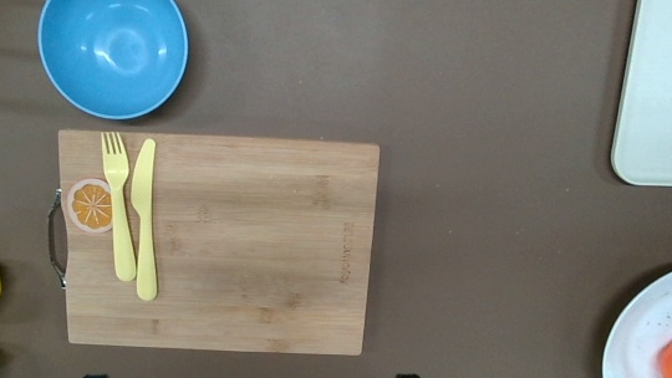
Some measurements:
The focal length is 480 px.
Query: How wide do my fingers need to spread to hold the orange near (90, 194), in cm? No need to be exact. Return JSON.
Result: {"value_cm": 5}
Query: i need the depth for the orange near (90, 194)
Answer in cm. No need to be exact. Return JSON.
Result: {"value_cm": 50}
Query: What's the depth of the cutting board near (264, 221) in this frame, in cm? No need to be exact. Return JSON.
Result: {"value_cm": 51}
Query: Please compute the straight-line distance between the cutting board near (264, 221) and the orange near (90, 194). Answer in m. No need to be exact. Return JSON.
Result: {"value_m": 0.18}
